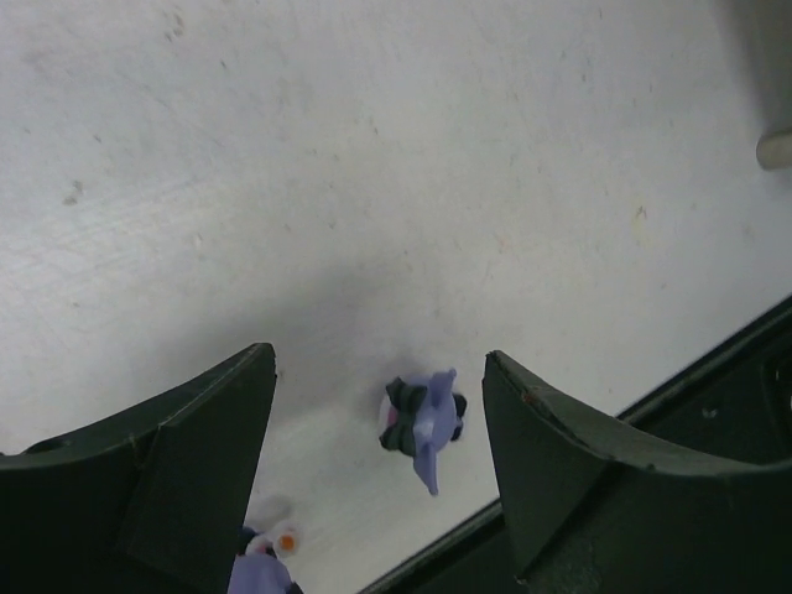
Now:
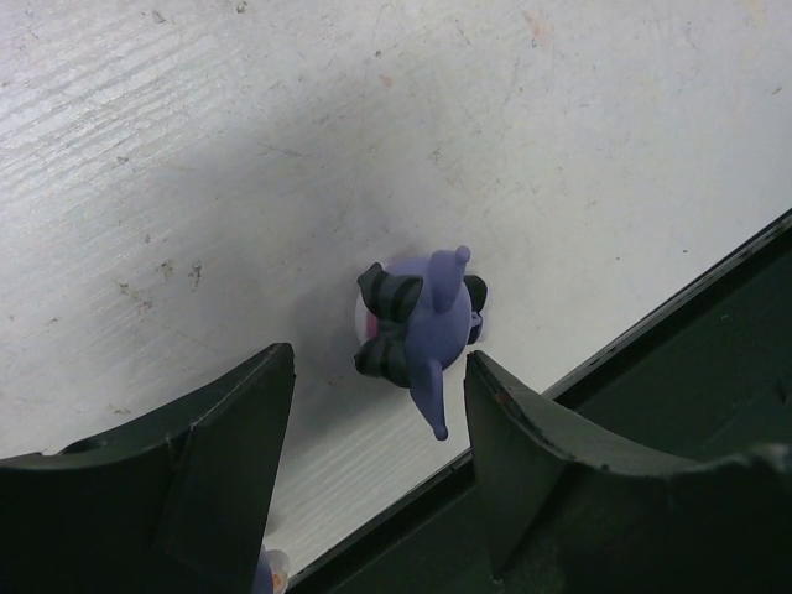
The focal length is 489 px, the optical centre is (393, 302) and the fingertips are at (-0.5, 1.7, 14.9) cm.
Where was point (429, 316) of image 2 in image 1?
[430, 411]
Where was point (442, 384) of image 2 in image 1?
[435, 460]
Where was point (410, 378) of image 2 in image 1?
[416, 451]
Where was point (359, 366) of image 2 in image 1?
[383, 443]
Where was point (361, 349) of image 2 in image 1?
[384, 432]
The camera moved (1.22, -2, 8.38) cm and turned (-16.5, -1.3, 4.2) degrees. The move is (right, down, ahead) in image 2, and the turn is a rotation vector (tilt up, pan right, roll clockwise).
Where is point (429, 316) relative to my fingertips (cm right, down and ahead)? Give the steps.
In image 1: (430, 411)
Lens distortion: small
With the camera's turn undone = (430, 411) rotated by (16.5, 1.3, -4.2) degrees = (443, 265)
Shift in y = 265 − 316 = -51 px
Pixels from centre = 265 − 302 = -37 px
Depth = (focal length × move down − pixels from centre × move ahead) / shift = (489 × (-2) − (-37) × 8.38) / (-51) = (-978 − (-310.06)) / (-51) = -667.94 / (-51) = 13.1 cm
Right of the camera = (x − centre x) × depth / focal length = (429 − 393) × 13.1 / 489 = 1.0 cm
Down from the camera = (y − centre y) × depth / focal length = (316 − 302) × 13.1 / 489 = 0.4 cm
Offset = (right, down, depth) − fingertips = (1.0, 0.4, 13.1) − (-0.5, 1.7, 14.9) = (1.5, -1.3, -1.8) cm
Between the fingers? no
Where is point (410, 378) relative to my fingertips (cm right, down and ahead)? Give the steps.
In image 1: (416, 451)
Lens distortion: small
With the camera's turn undone = (416, 451) rotated by (16.5, 1.3, -4.2) degrees = (431, 304)
Shift in y = 304 − 378 = -74 px
Pixels from centre = 304 − 302 = 2 px
Depth = (focal length × move down − pixels from centre × move ahead) / shift = (489 × (-2) − 2 × 8.38) / (-74) = (-978 − 16.76) / (-74) = -994.76 / (-74) = 13.4 cm
Right of the camera = (x − centre x) × depth / focal length = (410 − 393) × 13.4 / 489 = 0.5 cm
Down from the camera = (y − centre y) × depth / focal length = (378 − 302) × 13.4 / 489 = 2.1 cm
Offset = (right, down, depth) − fingertips = (0.5, 2.1, 13.4) − (-0.5, 1.7, 14.9) = (1.0, 0.4, -1.5) cm
Between the fingers? yes
